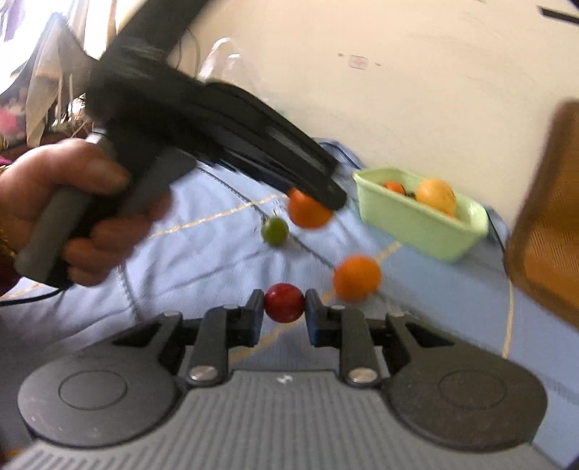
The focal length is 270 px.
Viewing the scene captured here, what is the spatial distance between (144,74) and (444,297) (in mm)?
270

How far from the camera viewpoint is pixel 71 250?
9.7 cm

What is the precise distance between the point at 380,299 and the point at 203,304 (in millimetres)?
138

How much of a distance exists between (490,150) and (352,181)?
243 mm

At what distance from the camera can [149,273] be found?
0.203 m

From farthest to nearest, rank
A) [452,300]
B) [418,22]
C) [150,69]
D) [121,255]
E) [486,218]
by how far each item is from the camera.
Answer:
[418,22] > [486,218] > [452,300] > [121,255] > [150,69]

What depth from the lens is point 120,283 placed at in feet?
0.620

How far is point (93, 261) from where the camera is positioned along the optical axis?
10.6 centimetres

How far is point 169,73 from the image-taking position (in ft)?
0.279

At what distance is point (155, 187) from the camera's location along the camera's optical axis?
4.80 inches

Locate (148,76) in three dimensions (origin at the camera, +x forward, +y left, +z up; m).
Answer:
(0.082, 0.053, 0.061)

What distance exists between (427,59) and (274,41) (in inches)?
13.42

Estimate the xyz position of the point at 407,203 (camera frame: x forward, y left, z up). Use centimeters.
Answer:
(26.1, -12.9, 3.2)

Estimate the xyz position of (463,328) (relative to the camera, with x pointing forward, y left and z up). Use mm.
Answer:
(179, -150, -79)

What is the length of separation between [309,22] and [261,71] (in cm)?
17.0

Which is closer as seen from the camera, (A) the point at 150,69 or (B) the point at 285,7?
(A) the point at 150,69

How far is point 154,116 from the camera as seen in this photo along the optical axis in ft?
0.308

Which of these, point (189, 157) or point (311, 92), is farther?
point (311, 92)

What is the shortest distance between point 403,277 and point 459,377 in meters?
0.201

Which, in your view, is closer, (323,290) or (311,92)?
(323,290)

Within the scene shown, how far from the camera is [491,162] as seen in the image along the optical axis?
32.0 centimetres

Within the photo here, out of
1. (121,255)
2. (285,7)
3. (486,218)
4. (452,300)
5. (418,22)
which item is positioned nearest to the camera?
(121,255)

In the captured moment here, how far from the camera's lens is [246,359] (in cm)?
15.0
